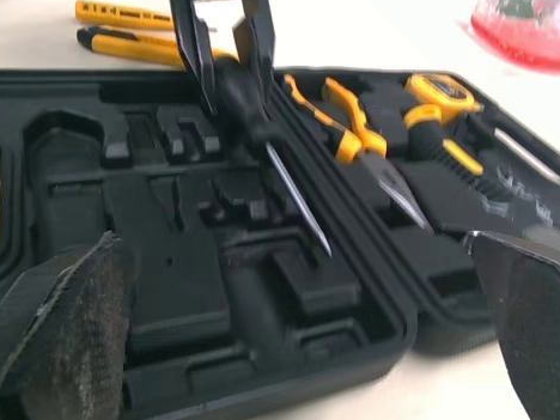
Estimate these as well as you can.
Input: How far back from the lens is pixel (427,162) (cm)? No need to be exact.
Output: 29
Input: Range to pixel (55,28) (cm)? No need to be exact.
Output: 39
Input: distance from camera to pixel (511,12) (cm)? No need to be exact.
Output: 55
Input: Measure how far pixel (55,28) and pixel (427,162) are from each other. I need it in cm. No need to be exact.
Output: 32
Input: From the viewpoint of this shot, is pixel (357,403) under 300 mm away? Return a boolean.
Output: true
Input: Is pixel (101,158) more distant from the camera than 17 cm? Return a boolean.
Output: true
